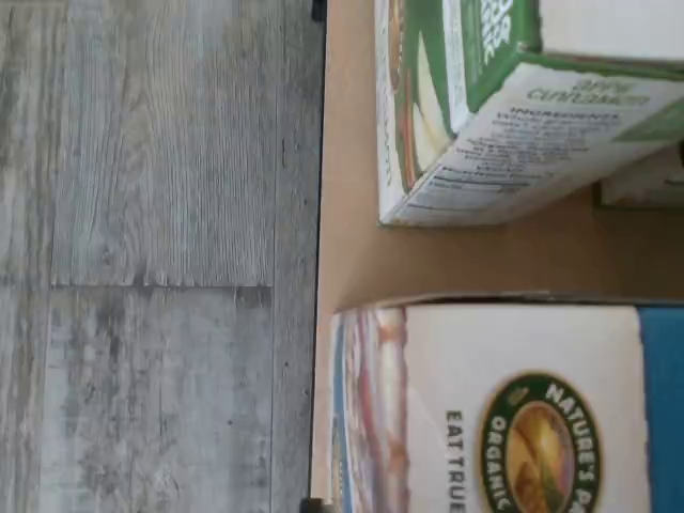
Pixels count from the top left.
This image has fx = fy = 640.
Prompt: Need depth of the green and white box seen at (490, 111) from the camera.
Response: Roughly 147 mm

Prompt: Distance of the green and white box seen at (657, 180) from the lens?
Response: Roughly 267 mm

